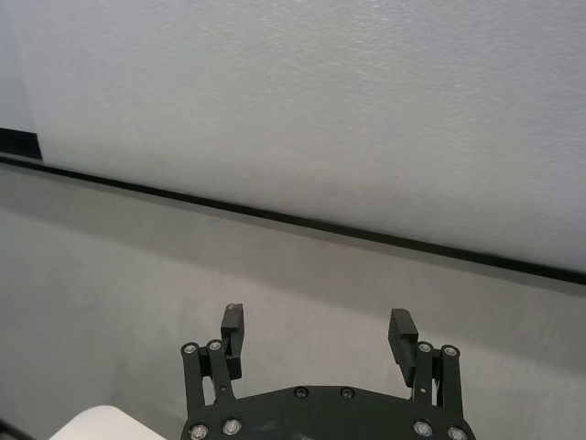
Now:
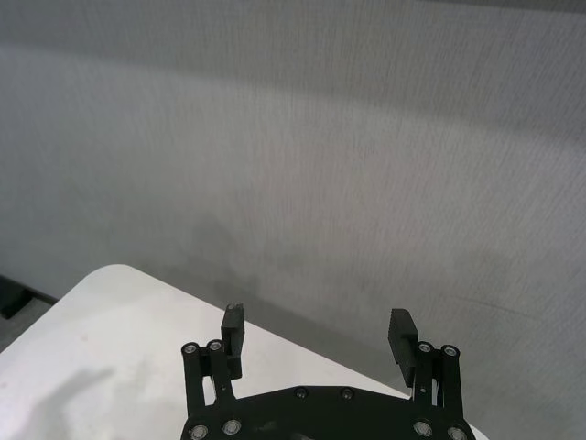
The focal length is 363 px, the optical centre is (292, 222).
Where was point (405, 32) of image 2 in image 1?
[359, 271]
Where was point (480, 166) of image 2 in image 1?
hidden
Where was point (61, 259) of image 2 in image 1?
[68, 392]
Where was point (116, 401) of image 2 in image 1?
out of view
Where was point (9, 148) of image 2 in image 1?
[57, 292]
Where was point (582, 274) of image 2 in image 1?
out of view
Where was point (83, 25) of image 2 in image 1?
[143, 225]
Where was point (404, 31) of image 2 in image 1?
[359, 270]
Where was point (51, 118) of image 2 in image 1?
[100, 277]
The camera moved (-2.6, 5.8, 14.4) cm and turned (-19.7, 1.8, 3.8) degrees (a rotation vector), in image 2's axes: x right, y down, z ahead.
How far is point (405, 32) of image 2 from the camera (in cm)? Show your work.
In image 1: (359, 271)
Lens distortion: small
Without the rotation = (359, 271) rotated by (19.7, -1.8, -3.8) degrees = (347, 141)
Disparity in y = 141 - 32 = 109 px
Pixels from centre = 141 - 222 = -81 px
Depth = (focal length * move down - pixels from centre * move ahead) / disparity = (363 * 5.8 - (-81) * 14.4) / 109 = (2105.4 - (-1166.4)) / 109 = 3271.8 / 109 = 30.0 cm
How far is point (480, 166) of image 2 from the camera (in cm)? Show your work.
In image 1: hidden, so can't triangulate
Estimated depth ≈ 33.6 cm
